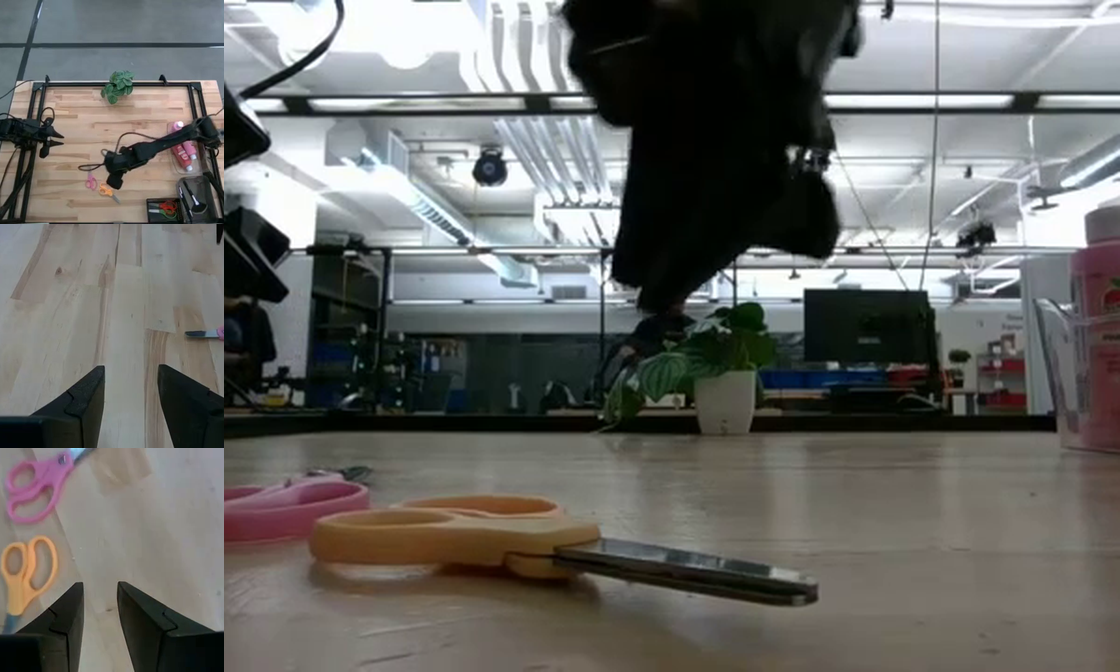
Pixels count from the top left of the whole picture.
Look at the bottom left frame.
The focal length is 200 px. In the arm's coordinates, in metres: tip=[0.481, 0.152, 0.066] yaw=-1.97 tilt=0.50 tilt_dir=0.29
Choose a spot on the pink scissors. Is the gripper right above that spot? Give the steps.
Pink scissors: pixel (39, 488)
Spot straight below the gripper: (122, 582)
Gap right in the image ≈ -0.073 m
Gap up in the image ≈ 0.083 m
Image right, in the arm's axes = (cos(yaw), sin(yaw)) = (cos(-1.97), sin(-1.97)) = (-0.389, -0.921)
Image up, in the arm's axes = (-sin(yaw), cos(yaw)) = (0.921, -0.389)
Move = gap right × image right + gap up × image up = -0.073 × (-0.389, -0.921) + 0.083 × (0.921, -0.389) = (0.105, 0.035) m
Target = tip + move = (0.481, 0.152) + (0.105, 0.035) = (0.586, 0.187) m
Distance to move = √(0.105² + 0.035²) = 0.111 m
Lined up (within 0.02 m)? 0.111 ≥ 0.02, so no
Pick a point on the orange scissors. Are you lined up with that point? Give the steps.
Orange scissors: pixel (25, 575)
Spot straight below the gripper: (122, 582)
Gap right in the image ≈ -0.090 m
Gap up in the image ≈ 0.004 m
Image right, in the arm's axes = (cos(yaw), sin(yaw)) = (cos(-1.97), sin(-1.97)) = (-0.389, -0.921)
Image up, in the arm's axes = (-sin(yaw), cos(yaw)) = (0.921, -0.389)
Move = gap right × image right + gap up × image up = -0.090 × (-0.389, -0.921) + 0.004 × (0.921, -0.389) = (0.039, 0.081) m
Target = tip + move = (0.481, 0.152) + (0.039, 0.081) = (0.520, 0.233) m
Distance to move = √(0.039² + 0.081²) = 0.090 m
Lined up (within 0.02 m)? 0.090 ≥ 0.02, so no
